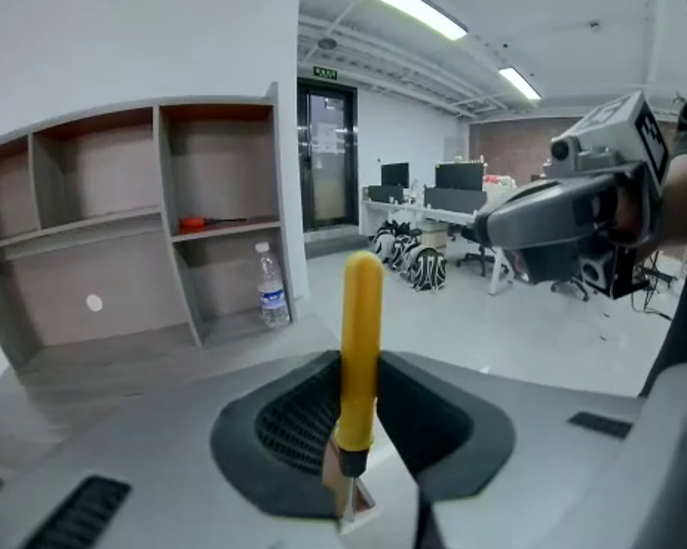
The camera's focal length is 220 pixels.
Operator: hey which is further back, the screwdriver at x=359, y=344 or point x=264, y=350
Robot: point x=264, y=350
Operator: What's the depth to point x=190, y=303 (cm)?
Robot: 49.4 cm
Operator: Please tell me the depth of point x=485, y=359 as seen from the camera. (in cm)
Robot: 136.3 cm
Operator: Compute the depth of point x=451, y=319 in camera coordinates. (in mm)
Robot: 1824 mm
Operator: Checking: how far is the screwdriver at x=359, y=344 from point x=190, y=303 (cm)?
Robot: 54.8 cm
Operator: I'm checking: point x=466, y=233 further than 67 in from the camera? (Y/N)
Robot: Y
